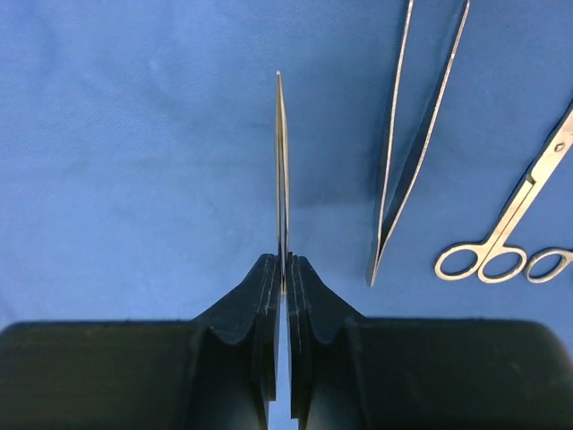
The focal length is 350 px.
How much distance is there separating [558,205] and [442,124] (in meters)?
0.083

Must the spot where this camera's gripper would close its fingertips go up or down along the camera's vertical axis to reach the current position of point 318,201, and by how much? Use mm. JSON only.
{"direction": "up", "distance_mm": 25}

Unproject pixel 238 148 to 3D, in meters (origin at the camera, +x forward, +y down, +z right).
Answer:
(0.151, -0.028, -0.020)

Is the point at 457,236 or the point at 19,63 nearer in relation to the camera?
the point at 19,63

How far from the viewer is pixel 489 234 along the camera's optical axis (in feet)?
0.608

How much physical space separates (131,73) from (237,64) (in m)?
0.040

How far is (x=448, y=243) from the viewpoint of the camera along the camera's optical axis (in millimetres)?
188

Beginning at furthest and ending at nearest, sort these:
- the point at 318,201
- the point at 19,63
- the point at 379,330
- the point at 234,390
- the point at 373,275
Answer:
the point at 373,275 → the point at 318,201 → the point at 19,63 → the point at 234,390 → the point at 379,330

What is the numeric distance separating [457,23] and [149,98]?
0.387 ft

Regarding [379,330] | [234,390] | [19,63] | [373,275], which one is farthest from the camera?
[373,275]

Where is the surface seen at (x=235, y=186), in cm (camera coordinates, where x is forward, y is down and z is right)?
(16.2, -1.2, -2.2)

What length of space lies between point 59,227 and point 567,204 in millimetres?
254

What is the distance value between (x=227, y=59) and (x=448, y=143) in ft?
0.325

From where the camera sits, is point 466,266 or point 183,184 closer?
point 183,184

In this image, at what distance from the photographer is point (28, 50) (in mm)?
125

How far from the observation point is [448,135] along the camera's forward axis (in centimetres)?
15.1

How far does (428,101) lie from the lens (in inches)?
5.57

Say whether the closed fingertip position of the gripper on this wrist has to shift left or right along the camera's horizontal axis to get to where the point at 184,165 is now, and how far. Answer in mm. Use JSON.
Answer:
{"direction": "left", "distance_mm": 41}

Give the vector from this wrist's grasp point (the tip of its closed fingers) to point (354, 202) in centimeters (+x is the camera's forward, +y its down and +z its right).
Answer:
(2.1, -2.4, 3.7)

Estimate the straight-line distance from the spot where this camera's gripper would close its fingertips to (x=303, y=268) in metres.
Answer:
0.030

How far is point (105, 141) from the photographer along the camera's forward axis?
0.482 ft

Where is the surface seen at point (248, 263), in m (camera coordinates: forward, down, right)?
(0.191, 0.027, -0.020)

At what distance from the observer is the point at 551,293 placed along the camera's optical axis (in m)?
0.216

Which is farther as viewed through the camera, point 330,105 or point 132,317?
point 132,317

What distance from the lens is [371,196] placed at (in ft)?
0.552

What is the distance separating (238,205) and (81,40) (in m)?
0.089

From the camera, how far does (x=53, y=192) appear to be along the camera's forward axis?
0.525ft
